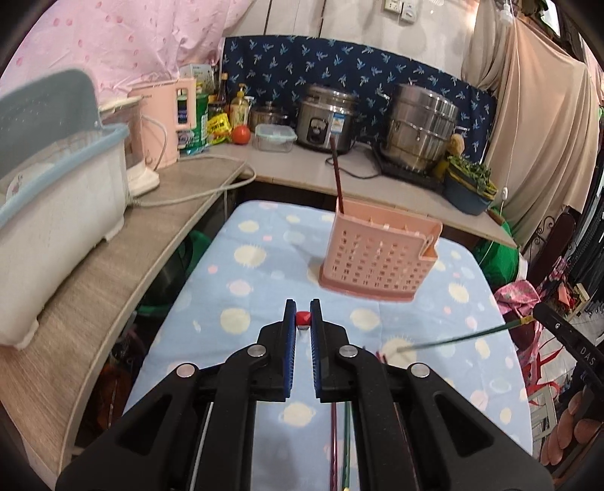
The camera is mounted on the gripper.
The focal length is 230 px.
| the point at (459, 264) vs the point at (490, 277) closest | the point at (459, 264) |
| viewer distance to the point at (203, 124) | 65.4 cm |
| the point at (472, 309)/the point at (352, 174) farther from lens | the point at (352, 174) |
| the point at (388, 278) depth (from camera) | 37.0 cm |
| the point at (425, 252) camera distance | 37.3 cm |
